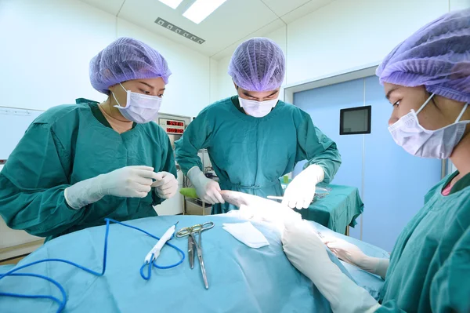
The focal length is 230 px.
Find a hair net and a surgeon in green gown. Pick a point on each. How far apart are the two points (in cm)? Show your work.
Hair net: pixel (126, 64), depth ≈ 71.0 cm
Surgeon in green gown: pixel (256, 136), depth ≈ 91.1 cm
Difference across the image ≈ 46.6 cm
Depth difference = 91.1 - 71.0 = 20.1 cm
Straight-line distance = sqrt(difference across the image^2 + depth difference^2) = sqrt(46.6^2 + 20.1^2) = 50.8 cm
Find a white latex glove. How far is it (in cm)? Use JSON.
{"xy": [112, 186], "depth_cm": 60.6}
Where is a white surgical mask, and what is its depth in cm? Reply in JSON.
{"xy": [427, 137], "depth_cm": 48.2}
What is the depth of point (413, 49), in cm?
47.6
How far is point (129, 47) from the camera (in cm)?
71.3
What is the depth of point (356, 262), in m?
0.674
